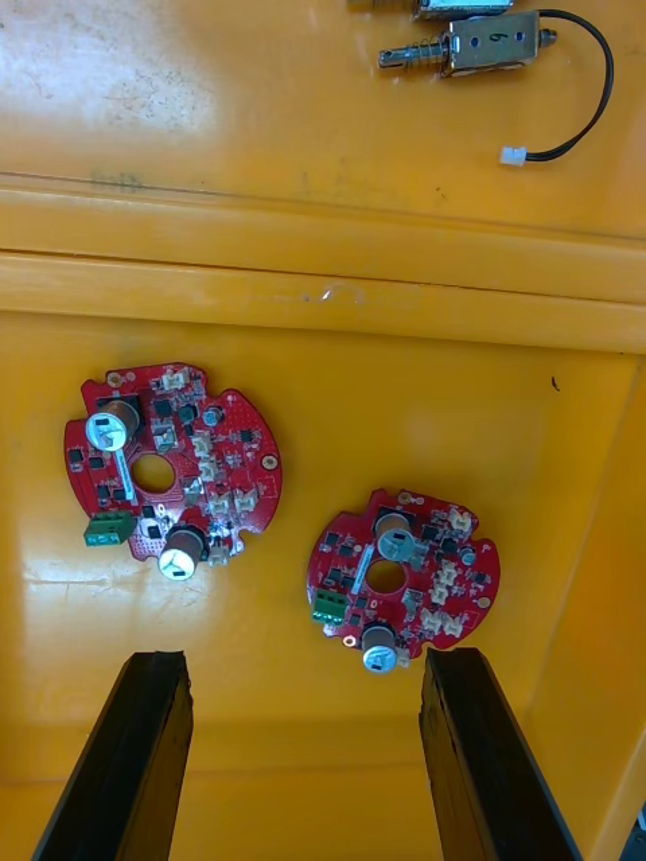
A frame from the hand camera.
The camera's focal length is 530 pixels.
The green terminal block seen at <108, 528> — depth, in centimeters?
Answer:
22.0 centimeters
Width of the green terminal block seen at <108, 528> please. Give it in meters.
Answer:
0.020 meters
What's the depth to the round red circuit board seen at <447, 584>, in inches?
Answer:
9.8 inches
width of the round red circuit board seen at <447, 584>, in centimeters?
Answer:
9.1 centimeters
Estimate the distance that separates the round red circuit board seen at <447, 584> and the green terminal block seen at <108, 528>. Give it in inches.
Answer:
6.1 inches
